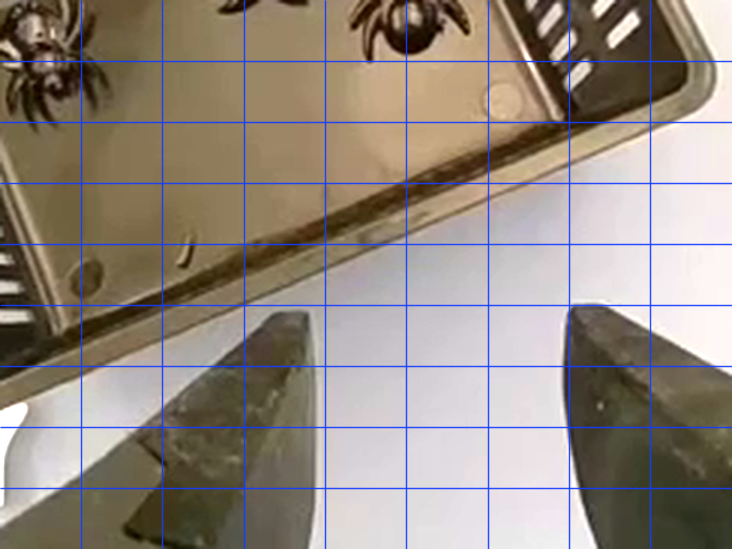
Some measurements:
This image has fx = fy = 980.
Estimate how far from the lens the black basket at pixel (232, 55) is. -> 22.8 cm
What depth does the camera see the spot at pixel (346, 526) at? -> 22.0 cm
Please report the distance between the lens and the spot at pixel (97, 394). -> 22.4 cm
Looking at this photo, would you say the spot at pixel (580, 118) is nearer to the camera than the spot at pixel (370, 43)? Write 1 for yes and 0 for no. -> 1
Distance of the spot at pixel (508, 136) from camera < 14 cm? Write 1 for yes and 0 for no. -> 0
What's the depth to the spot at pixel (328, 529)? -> 21.9 cm
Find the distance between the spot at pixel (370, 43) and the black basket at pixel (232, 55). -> 3.3 cm
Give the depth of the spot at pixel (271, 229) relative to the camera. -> 22.4 cm
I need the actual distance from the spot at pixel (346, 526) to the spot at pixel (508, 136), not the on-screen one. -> 9.4 cm
